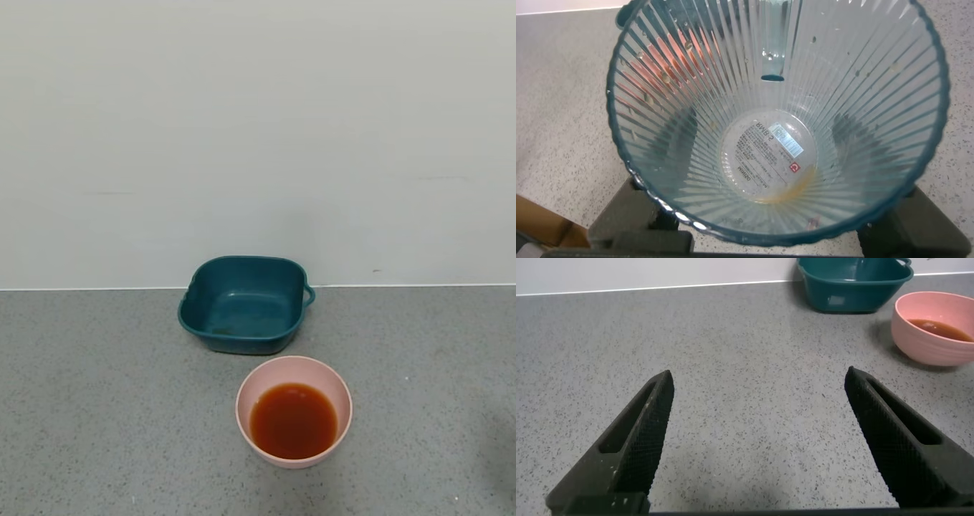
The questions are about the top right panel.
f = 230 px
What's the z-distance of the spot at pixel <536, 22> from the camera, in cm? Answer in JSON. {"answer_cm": 85.0}
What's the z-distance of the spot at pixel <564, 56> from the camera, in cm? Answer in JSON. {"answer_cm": 65.4}
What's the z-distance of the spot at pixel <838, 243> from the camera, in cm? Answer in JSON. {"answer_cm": 25.3}
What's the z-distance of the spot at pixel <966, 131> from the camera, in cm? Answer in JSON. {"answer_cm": 27.7}
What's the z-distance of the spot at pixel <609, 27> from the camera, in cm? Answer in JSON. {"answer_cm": 67.0}
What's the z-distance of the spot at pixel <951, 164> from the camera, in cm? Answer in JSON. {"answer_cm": 26.3}
